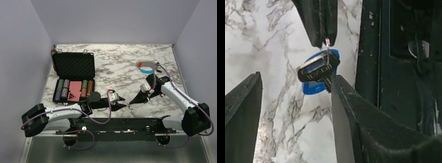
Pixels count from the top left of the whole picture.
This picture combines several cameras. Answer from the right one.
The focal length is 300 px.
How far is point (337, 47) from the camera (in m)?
0.37
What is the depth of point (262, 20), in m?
0.40
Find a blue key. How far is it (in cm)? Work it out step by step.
Location: (318, 70)
Edge pixels: (297, 76), (336, 68)
Size in pixels = √((336 - 297)² + (76 - 68)²) = 40 px
Actual size ≈ 2.0 cm
Depth = focal length · actual size / size in pixels = 300 · 2.0 / 40 = 15.0 cm
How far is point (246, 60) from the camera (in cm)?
35.8
